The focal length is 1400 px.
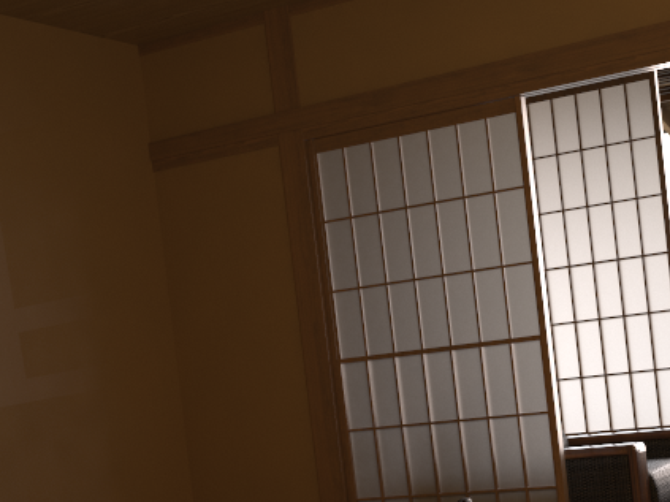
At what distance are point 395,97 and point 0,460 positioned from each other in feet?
6.90

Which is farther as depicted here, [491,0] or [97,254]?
[97,254]

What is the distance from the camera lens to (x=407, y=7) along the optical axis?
18.9 feet

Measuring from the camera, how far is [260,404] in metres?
6.11

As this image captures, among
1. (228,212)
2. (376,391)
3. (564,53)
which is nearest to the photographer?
(564,53)

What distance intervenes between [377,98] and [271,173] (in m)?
0.60

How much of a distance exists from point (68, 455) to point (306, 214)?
1.40m

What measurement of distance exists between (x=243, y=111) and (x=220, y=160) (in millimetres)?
236

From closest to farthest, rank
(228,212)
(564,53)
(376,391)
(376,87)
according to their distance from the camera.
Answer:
(564,53)
(376,87)
(228,212)
(376,391)

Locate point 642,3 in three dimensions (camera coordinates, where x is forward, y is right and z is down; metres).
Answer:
(5.23, 1.13, -0.90)

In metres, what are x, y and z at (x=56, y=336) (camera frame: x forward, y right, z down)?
(5.74, -1.12, 0.35)

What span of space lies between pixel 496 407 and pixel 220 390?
3262 mm

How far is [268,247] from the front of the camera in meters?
6.10

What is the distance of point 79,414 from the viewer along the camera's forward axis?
578cm

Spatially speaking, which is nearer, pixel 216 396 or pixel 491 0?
pixel 491 0

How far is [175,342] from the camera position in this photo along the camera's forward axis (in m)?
6.36

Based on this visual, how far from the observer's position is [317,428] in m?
5.94

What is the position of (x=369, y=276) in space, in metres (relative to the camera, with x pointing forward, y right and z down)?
(9.78, 0.24, 0.18)

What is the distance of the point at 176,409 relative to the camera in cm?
630

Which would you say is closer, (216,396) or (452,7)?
(452,7)

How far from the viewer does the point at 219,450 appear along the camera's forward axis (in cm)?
623

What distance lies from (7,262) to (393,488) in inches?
181

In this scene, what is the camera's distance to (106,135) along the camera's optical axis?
6203 mm
